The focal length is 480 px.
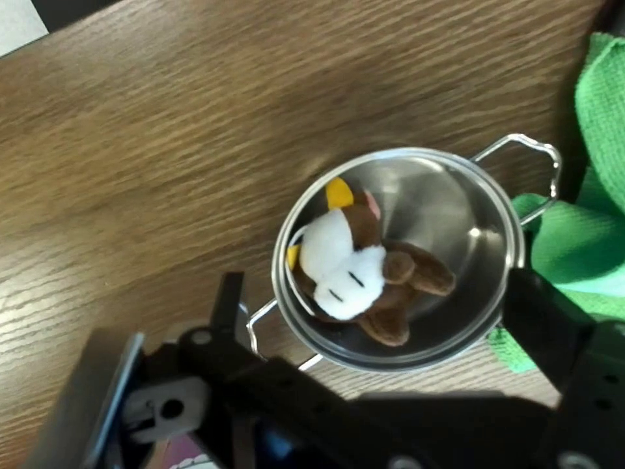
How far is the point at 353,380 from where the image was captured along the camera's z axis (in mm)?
248

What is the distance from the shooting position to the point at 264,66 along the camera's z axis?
18.7 cm

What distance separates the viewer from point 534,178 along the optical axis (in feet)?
0.686

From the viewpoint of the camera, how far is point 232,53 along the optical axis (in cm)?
18.5

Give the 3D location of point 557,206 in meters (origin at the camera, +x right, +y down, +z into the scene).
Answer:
(0.095, -0.011, 0.188)

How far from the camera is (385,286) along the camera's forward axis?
18.5 cm

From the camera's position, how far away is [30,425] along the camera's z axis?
0.822ft

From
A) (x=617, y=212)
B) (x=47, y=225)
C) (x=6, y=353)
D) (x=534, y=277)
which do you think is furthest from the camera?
(x=6, y=353)

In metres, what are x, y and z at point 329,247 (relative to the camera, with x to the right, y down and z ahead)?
(0.006, 0.005, 0.177)

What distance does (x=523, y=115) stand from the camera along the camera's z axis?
0.199 m

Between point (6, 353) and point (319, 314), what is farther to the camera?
point (6, 353)

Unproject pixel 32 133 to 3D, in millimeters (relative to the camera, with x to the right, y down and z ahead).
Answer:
(-115, -41, 194)

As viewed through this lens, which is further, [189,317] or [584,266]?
[189,317]

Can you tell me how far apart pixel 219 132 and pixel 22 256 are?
10.9 cm

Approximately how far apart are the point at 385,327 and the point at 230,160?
9.4 cm

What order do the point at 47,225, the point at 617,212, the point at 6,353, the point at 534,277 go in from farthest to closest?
the point at 6,353
the point at 47,225
the point at 617,212
the point at 534,277

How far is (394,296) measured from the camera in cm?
18.9

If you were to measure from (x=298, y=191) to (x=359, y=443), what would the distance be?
0.475ft

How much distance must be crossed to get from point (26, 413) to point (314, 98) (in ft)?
0.723

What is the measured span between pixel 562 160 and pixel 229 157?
141 millimetres

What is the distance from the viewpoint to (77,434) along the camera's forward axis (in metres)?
0.078

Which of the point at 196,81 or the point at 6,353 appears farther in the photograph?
the point at 6,353

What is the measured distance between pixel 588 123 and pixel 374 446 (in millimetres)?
153
